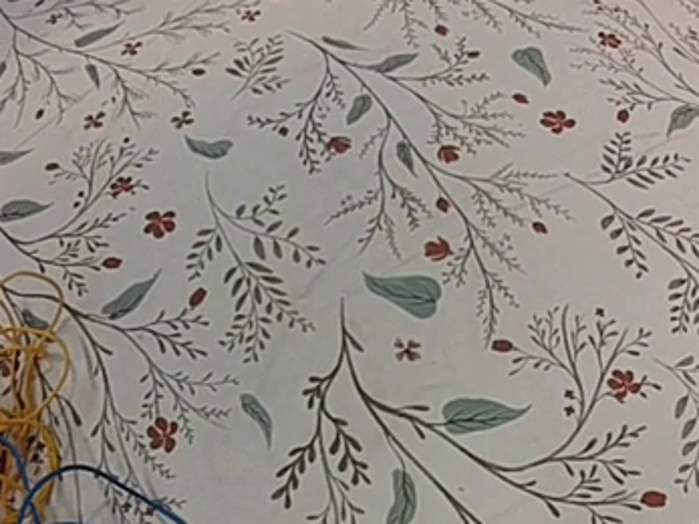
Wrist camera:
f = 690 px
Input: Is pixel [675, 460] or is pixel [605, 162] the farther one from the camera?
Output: Pixel [605, 162]
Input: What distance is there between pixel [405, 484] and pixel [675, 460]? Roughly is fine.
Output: 10 centimetres
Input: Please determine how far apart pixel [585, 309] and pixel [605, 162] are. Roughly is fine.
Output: 8 centimetres
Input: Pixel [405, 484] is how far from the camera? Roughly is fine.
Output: 24 centimetres
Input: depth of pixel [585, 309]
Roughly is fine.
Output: 27 centimetres
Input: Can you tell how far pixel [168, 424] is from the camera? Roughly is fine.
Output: 26 centimetres
